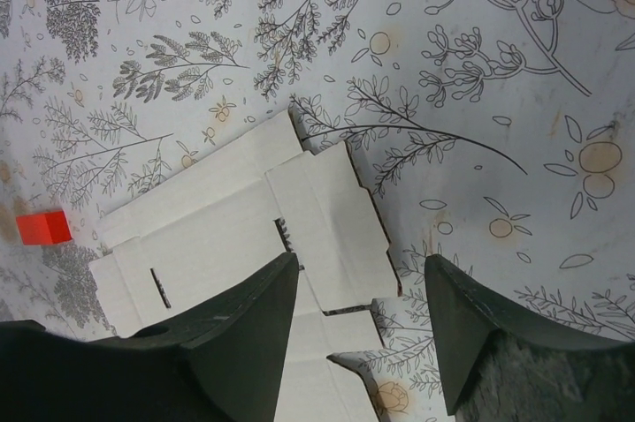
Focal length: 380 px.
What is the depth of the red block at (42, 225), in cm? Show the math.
Actual size ≈ 2.4 cm
Opposite edges: (41, 214), (45, 243)
Size in pixels = √((45 − 41)² + (243 − 214)²) = 29 px
Depth = focal length × actual size ÷ size in pixels = 380 × 2.4 ÷ 29 = 31.4 cm
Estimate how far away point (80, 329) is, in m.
0.330
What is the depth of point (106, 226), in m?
0.272
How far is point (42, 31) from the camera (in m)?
0.259
